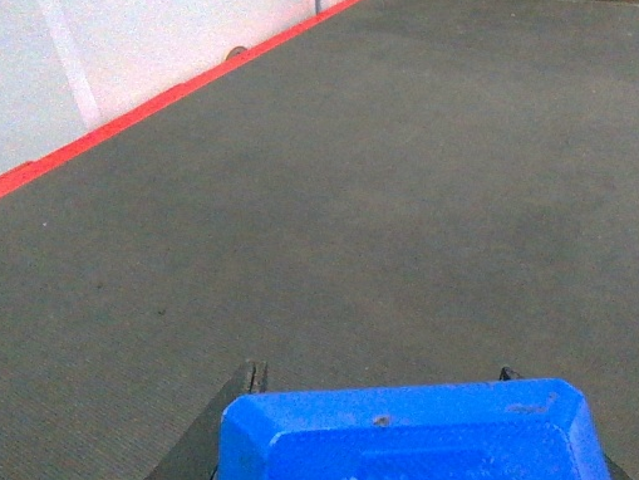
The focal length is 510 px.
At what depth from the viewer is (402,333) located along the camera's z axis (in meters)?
0.38

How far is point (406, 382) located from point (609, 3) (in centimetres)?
107.1

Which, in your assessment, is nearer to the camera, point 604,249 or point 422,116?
point 604,249

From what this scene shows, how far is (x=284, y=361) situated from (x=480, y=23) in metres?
0.87

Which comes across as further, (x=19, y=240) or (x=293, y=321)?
(x=19, y=240)

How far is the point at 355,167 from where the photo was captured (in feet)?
1.88

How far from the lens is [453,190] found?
1.727ft

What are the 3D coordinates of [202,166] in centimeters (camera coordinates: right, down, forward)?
(-13.6, -8.6, 59.5)

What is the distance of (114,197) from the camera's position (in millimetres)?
551

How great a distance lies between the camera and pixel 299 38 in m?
0.96

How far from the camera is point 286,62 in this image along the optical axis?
0.86m

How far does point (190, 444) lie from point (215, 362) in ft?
0.99

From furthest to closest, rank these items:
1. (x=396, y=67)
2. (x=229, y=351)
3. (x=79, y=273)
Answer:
(x=396, y=67), (x=79, y=273), (x=229, y=351)

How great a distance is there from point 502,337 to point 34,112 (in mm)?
632

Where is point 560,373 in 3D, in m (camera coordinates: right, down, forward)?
(0.166, 0.093, 0.337)

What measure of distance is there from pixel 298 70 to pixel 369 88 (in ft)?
0.46

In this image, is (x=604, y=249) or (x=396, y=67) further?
(x=396, y=67)

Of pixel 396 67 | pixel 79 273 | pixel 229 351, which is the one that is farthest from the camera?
pixel 396 67

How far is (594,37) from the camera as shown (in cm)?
88.8

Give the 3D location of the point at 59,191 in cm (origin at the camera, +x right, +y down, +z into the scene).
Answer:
(-28.7, -5.3, 56.6)

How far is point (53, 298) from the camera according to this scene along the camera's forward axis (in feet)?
1.40

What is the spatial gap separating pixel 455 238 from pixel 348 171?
15.9 cm

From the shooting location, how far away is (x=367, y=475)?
5.7 centimetres
